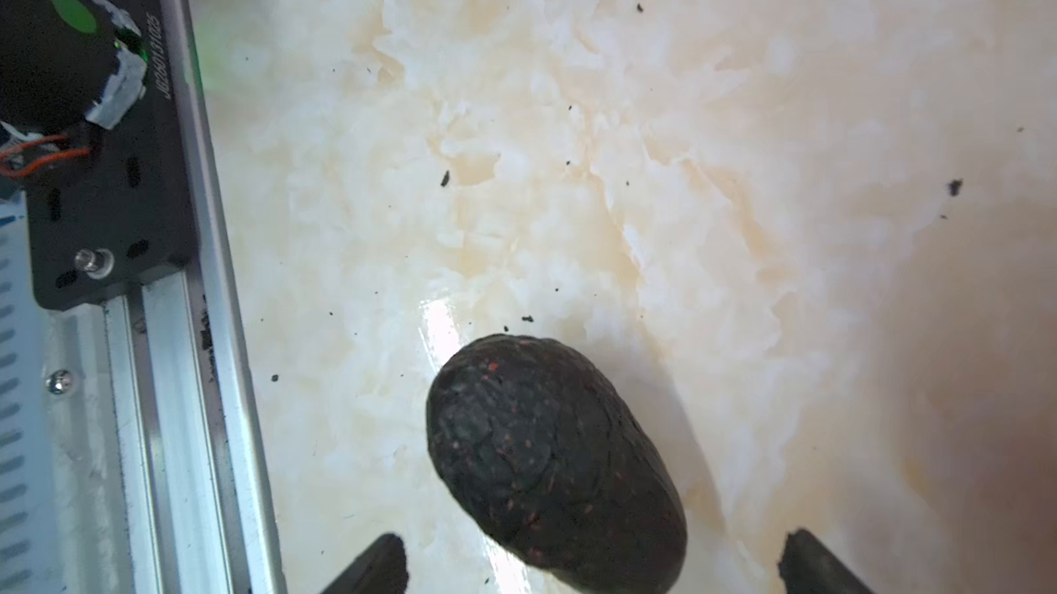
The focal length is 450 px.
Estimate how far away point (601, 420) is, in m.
0.121
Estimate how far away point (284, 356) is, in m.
0.187
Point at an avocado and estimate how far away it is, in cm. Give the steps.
Pixel: (547, 461)
Endpoints: (482, 530), (635, 420)
Span in the image = √((635 - 482)² + (530 - 420)²) = 188 px
True span ≈ 4.9 cm
Distance from the camera = focal length · true span / span in the image = 450 · 4.9 / 188 = 11.7 cm
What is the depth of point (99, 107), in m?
0.193
